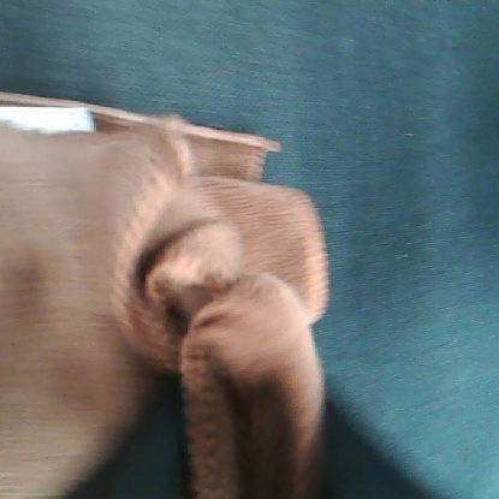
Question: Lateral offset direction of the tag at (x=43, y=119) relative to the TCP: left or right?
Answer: left

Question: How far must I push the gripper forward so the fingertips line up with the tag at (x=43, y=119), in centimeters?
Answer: 7.7

